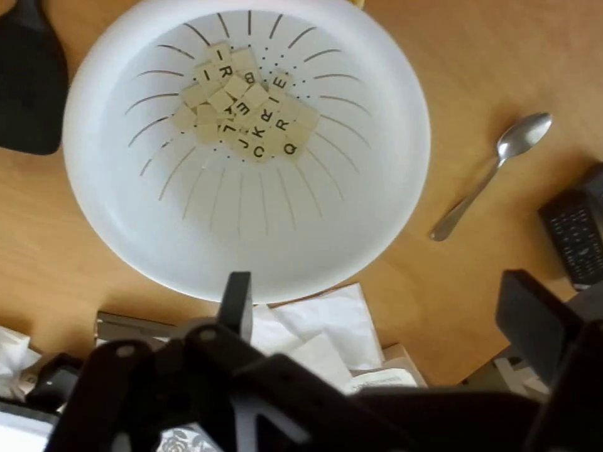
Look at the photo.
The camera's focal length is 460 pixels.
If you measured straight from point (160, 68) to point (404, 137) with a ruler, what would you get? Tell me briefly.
It's about 0.222 meters.

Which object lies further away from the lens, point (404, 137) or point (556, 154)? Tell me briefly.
I think point (556, 154).

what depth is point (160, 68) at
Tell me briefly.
About 0.404 meters from the camera.

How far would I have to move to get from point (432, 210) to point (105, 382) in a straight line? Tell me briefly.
I get 0.522 meters.

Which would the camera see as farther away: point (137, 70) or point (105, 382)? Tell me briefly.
It would be point (137, 70).

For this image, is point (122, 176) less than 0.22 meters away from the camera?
No.

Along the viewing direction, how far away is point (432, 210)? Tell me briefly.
About 0.573 meters from the camera.

